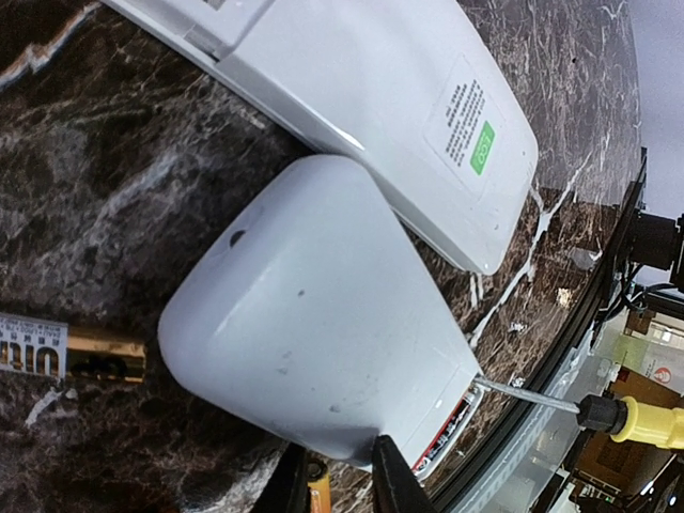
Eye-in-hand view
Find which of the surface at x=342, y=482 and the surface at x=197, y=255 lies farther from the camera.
surface at x=342, y=482
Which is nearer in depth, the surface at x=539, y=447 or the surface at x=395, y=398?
surface at x=395, y=398
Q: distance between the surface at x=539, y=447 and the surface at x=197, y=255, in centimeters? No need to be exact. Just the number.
40
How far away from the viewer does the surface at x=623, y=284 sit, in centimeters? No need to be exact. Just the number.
33
